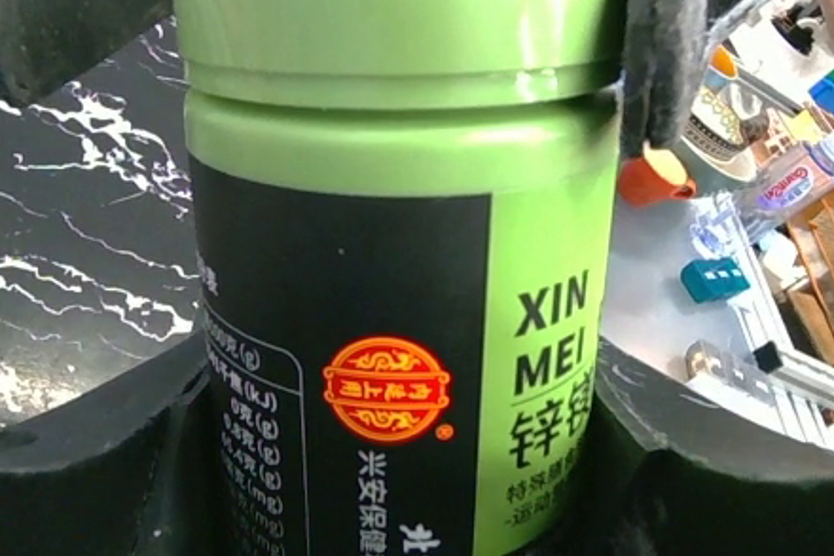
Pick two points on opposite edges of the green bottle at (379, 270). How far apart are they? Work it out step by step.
Real size: about 4.6 cm
Endpoints: (201, 270), (605, 270)
Size in the image = 605 - 201 = 404 px
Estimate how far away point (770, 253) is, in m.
2.76
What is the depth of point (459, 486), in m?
0.08
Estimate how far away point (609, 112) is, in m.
0.08
